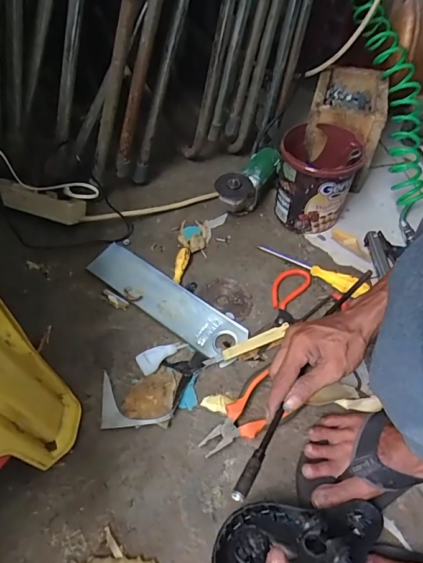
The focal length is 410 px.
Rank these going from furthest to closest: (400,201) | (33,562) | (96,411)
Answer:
(400,201) > (96,411) > (33,562)

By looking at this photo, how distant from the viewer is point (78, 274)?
2.318ft

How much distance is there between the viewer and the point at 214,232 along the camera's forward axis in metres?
0.80

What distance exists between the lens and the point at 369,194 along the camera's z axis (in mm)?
863

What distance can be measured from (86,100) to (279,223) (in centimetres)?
60.7

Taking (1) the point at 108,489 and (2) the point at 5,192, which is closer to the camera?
(1) the point at 108,489

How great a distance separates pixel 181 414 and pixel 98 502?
0.15 m

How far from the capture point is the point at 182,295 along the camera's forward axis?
2.249 feet

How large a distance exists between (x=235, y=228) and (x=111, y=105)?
315 mm

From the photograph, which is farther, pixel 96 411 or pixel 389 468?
pixel 96 411

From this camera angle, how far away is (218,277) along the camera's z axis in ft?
2.38

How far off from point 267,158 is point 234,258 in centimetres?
24.1

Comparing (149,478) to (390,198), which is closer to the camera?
(149,478)

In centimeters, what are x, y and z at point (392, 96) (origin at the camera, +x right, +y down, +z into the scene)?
(36.1, -37.0, 81.0)

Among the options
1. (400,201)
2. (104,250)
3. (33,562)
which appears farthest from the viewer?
(400,201)

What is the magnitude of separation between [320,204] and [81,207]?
0.44m

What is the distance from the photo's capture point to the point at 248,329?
0.66 meters

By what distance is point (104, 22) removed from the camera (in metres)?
0.92

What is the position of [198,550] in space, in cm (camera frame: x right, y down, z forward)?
(-1.6, 32.1, 48.3)

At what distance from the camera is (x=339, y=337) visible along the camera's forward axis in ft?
1.45

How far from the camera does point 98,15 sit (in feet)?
2.84

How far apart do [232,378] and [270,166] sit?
17.86 inches

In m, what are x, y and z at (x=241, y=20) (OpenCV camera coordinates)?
(0.053, -0.469, 0.729)
